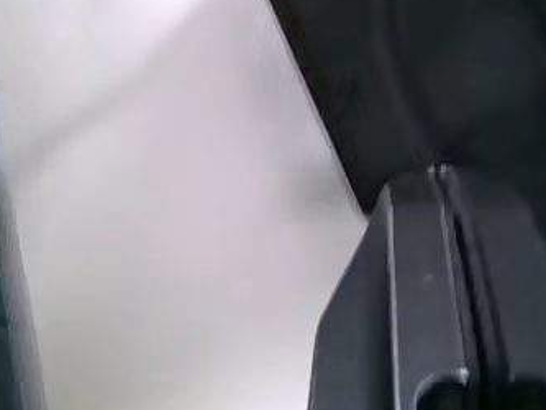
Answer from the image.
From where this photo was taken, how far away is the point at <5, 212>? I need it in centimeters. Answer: Around 21.5 cm.
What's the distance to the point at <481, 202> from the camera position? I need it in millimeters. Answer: Around 77 mm.
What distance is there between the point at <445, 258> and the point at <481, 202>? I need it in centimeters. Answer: Around 1.2 cm.
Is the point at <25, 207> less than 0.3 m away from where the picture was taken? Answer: Yes.
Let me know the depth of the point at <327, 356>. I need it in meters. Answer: Around 0.065 m.
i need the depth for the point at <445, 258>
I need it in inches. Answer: Around 2.7 in.
